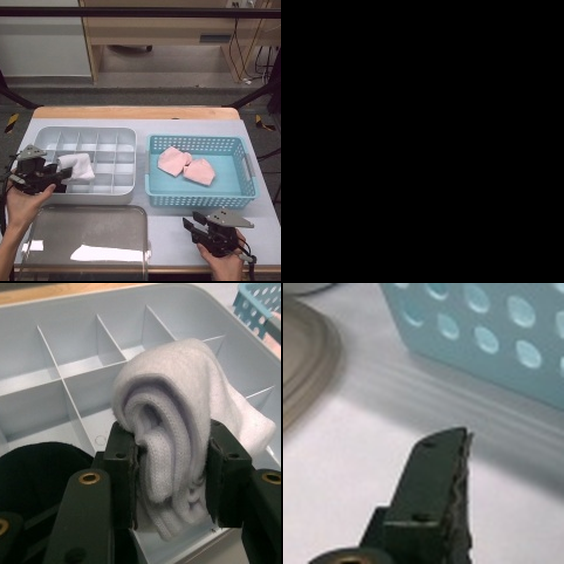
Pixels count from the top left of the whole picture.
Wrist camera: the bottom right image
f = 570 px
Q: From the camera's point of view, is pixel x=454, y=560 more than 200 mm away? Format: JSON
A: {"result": false}
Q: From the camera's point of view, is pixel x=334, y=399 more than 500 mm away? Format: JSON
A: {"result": false}
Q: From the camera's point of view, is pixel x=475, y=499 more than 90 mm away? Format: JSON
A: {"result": true}
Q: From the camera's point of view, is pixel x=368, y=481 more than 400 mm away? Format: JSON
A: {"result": false}
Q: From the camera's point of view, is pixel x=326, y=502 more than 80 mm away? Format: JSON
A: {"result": true}
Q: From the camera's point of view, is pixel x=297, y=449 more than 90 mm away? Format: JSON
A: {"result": true}
